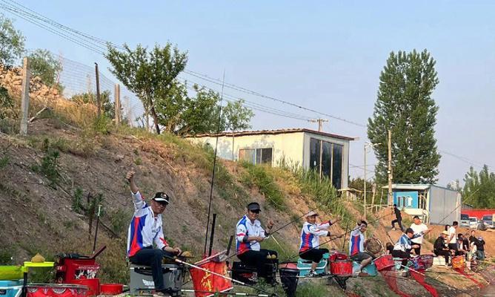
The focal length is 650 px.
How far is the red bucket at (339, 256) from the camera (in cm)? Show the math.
Edge pixels: (329, 257), (347, 255)
True size ~ 38.4 cm
Size in pixels = sqrt((347 - 329)**2 + (257 - 255)**2) = 18 px
Distance = focal length * true size / size in pixels = 650 * 38.4 / 18 = 1386.7 cm
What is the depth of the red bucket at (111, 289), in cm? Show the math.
Edge pixels: (100, 289), (123, 289)
True size ~ 31.5 cm
Size in pixels = 123 - 100 = 23 px
Distance = focal length * true size / size in pixels = 650 * 31.5 / 23 = 890.2 cm
